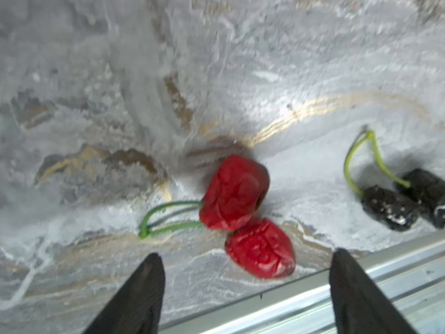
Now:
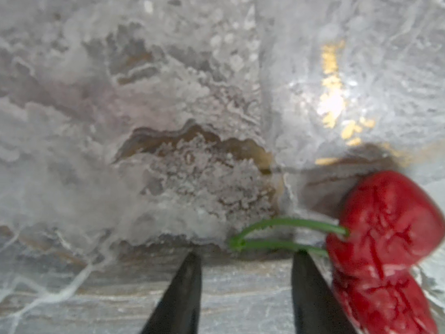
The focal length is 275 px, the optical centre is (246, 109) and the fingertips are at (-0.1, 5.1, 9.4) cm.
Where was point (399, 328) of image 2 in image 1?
[263, 260]
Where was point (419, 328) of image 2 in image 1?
[278, 257]
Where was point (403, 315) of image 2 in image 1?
[265, 250]
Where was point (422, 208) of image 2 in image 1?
[248, 174]
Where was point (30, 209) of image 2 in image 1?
out of view
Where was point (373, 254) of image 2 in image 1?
[221, 213]
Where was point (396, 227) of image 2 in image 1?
[231, 191]
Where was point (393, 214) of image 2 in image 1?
[229, 183]
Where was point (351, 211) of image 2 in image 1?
[208, 187]
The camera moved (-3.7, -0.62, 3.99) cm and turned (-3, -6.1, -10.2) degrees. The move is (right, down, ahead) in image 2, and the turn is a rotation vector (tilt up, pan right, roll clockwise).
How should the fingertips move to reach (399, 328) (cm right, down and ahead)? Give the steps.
Match in image 1: (263, 260)
Lens distortion: small
Corrected for the turn = (263, 260) rotated by (3, 6.1, 10.2) degrees = (266, 246)
Disparity in x = 266 − 399 = -133 px
Pixels from centre = 266 − 246 = 20 px
Depth = (focal length × move right − pixels from centre × move ahead) ÷ disparity = (275 × (-3.7) − 20 × 3.99) ÷ (-133) = (-1017.5 − 79.8) ÷ (-133) = -1097.3 ÷ (-133) = 8.3 cm
Right of the camera ≈ 4.6 cm
Down from the camera ≈ 6.2 cm
Offset = (right, down, depth) − fingertips = (4.6, 6.2, 8.3) − (-0.1, 5.1, 9.4) = (4.7, 1.1, -1.1) cm
Between the fingers? maybe
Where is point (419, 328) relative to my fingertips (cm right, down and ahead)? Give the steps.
Match in image 1: (278, 257)
Lens distortion: small
Corrected for the turn = (278, 257) rotated by (3, 6.1, 10.2) degrees = (281, 247)
Disparity in x = 281 − 419 = -138 px
Pixels from centre = 281 − 246 = 35 px
Depth = (focal length × move right − pixels from centre × move ahead) ÷ disparity = (275 × (-3.7) − 35 × 3.99) ÷ (-138) = (-1017.5 − 139.65) ÷ (-138) = -1157.15 ÷ (-138) = 8.4 cm
Right of the camera ≈ 5.3 cm
Down from the camera ≈ 6.3 cm
Offset = (right, down, depth) − fingertips = (5.3, 6.3, 8.4) − (-0.1, 5.1, 9.4) = (5.4, 1.2, -1.0) cm
Between the fingers? no
